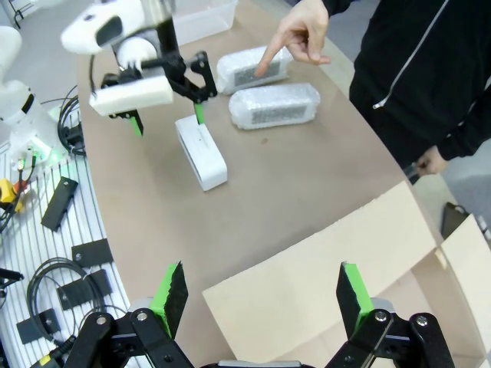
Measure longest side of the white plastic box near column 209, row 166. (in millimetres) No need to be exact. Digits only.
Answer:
138
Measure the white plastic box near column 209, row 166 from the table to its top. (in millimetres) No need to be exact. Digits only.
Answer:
71
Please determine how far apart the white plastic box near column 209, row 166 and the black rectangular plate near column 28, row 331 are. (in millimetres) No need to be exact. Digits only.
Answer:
647
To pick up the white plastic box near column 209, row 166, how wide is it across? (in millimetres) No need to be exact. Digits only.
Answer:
52
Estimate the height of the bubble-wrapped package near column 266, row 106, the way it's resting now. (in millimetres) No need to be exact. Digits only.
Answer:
78
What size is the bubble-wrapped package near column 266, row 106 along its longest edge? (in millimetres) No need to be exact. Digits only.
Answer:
178
